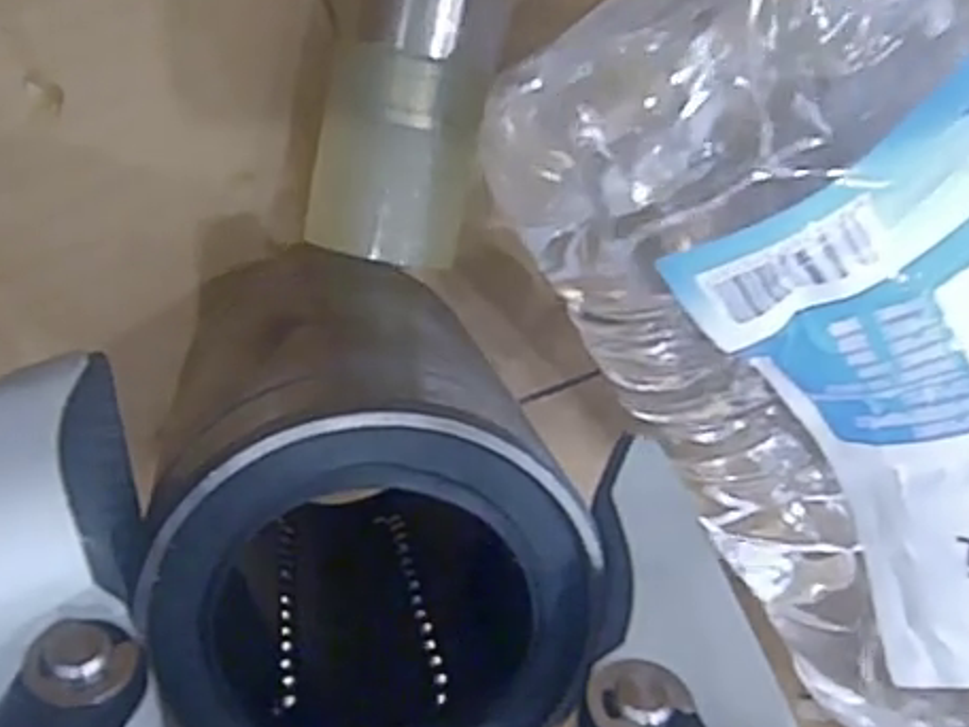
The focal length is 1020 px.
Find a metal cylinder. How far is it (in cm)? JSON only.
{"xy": [366, 594], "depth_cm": 12.3}
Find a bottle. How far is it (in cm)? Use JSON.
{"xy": [810, 181], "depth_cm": 12.4}
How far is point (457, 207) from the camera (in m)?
0.16
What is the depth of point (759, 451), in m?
0.16
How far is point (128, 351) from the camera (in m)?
0.18
